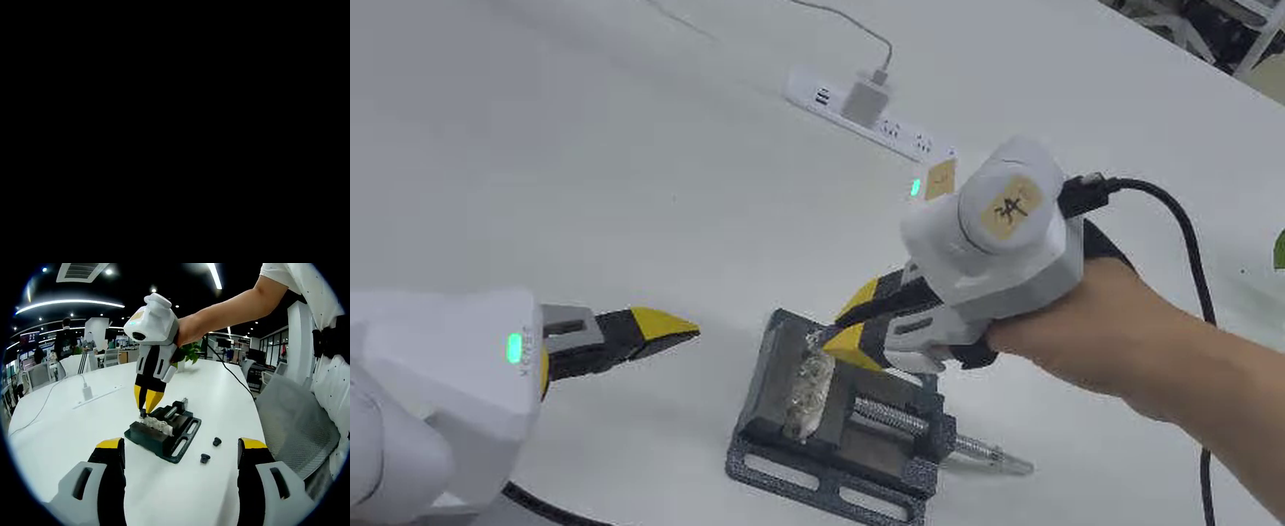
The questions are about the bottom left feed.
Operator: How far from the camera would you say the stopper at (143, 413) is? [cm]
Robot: 21.4 centimetres
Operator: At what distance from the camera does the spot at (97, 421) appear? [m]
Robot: 0.265 metres
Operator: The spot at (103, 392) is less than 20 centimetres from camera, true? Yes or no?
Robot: no
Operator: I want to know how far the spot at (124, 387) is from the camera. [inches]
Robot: 21.1 inches
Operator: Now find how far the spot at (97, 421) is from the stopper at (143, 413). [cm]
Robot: 17.9 centimetres
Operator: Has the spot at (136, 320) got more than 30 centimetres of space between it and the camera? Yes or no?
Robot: no
